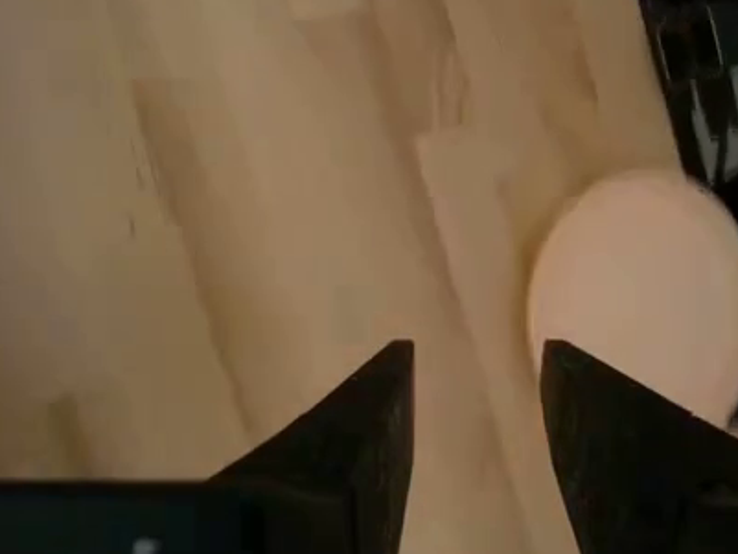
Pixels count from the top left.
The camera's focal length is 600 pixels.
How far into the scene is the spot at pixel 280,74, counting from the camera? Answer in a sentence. The estimated depth of the spot at pixel 280,74 from the camera is 12.9 inches.
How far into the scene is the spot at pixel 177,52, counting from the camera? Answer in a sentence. The estimated depth of the spot at pixel 177,52 from the camera is 12.4 inches.
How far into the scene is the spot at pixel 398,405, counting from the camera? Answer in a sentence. The estimated depth of the spot at pixel 398,405 from the camera is 3.2 inches.
